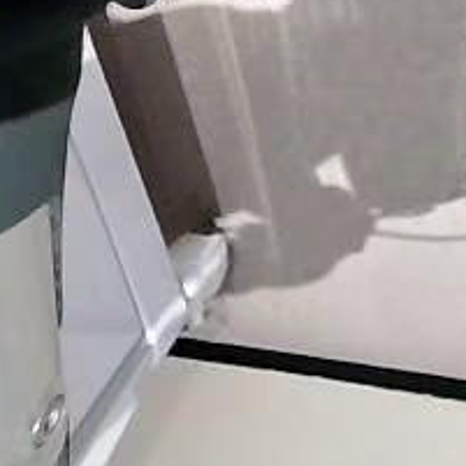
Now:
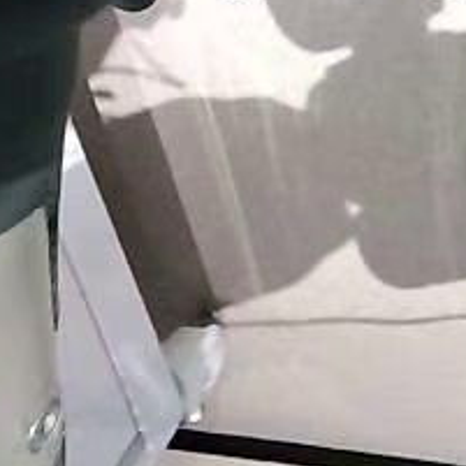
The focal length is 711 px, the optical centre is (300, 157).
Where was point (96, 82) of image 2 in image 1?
out of view
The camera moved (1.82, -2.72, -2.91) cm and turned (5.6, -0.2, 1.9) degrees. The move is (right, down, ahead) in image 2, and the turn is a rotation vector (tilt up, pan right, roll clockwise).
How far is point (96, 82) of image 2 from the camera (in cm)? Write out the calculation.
In image 1: out of view, so can't triangulate
Depth ≈ 82.3 cm
